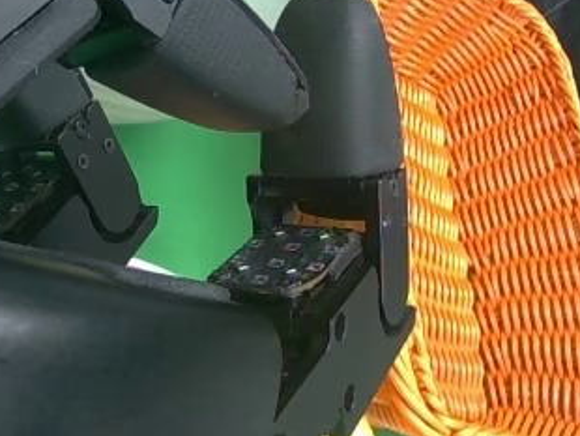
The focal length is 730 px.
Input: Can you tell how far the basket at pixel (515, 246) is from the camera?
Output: 42.7 cm
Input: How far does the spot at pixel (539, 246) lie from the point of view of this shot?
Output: 41.9 cm
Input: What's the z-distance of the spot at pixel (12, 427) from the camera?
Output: 7.3 cm
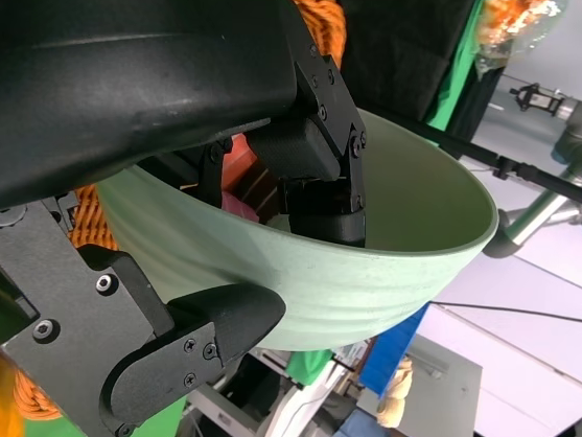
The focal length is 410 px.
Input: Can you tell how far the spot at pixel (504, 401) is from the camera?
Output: 198.4 cm
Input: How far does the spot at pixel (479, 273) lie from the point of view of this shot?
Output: 187.5 cm
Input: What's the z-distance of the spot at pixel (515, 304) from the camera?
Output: 182.6 cm
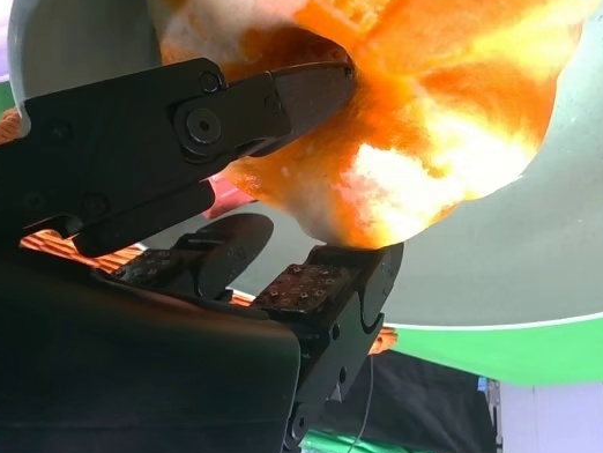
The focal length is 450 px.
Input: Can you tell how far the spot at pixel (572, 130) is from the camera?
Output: 17.5 cm
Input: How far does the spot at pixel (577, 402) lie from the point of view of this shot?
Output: 195.5 cm
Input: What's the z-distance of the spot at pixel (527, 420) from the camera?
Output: 216.5 cm
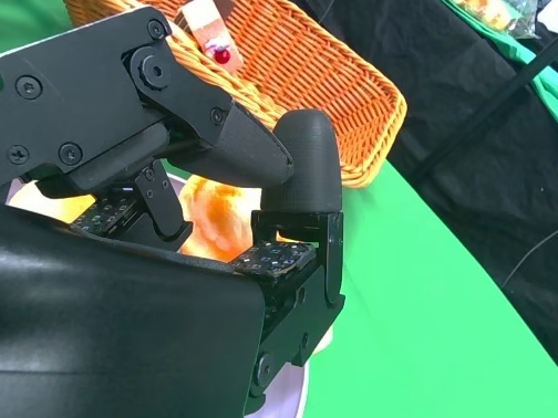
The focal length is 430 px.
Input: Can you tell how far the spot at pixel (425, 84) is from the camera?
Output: 86.9 cm
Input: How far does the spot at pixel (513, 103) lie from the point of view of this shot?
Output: 75.5 cm
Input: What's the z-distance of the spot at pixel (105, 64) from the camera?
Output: 8.4 cm
